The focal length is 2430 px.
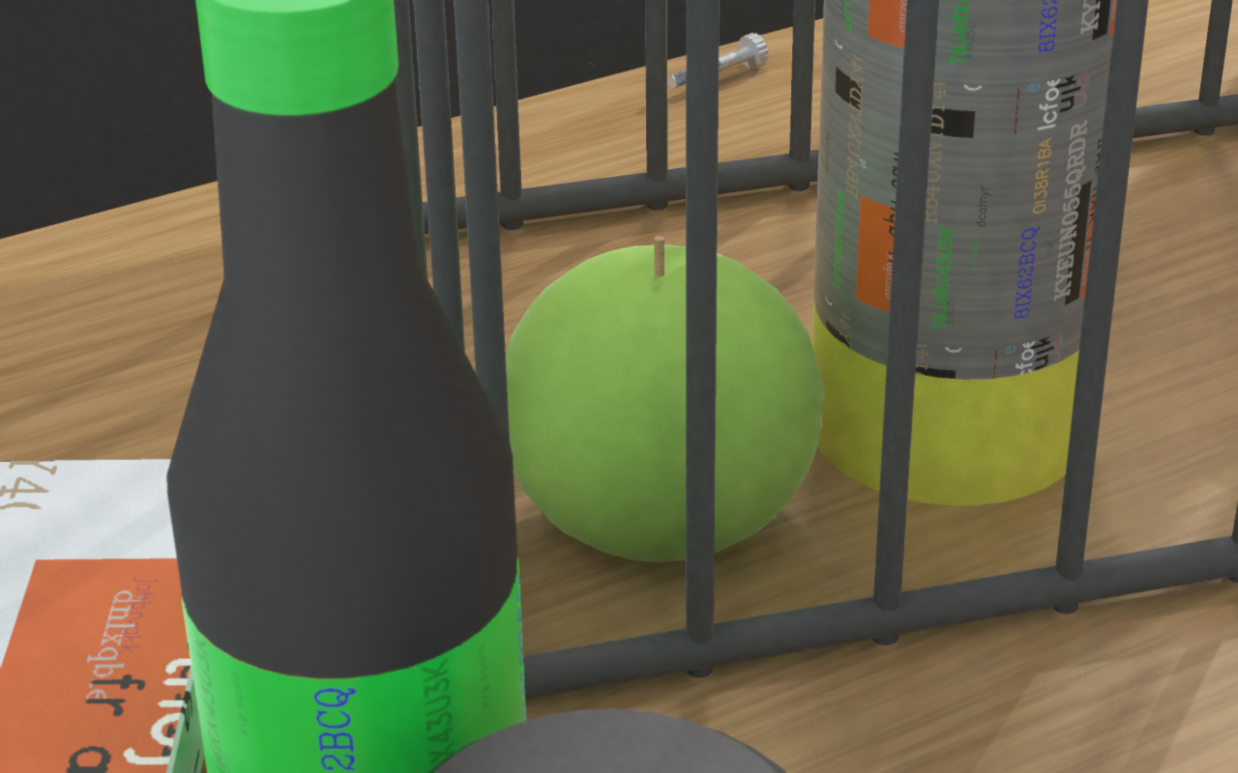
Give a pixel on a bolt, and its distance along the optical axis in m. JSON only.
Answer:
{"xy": [745, 54], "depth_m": 0.848}

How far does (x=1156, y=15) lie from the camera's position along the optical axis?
88.5 cm

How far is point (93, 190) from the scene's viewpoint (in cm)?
98.3

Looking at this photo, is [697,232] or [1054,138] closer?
[697,232]

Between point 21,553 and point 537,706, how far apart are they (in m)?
0.132

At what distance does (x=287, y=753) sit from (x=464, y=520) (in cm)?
5.4

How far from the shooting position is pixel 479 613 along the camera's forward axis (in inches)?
16.48

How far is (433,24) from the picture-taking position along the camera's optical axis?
0.535 meters

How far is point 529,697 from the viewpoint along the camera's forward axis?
57.4 centimetres

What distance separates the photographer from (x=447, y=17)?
1.027 metres

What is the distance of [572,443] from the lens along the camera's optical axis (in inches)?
22.91

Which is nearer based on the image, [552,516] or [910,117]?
[910,117]

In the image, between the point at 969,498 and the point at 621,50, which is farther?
the point at 621,50

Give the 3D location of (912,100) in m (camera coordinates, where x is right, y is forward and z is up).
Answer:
(0.062, 0.511, 0.060)

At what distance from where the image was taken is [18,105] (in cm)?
94.8

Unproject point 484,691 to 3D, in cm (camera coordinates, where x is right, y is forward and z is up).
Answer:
(-2.4, 42.8, -5.4)

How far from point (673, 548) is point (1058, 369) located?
4.44 inches
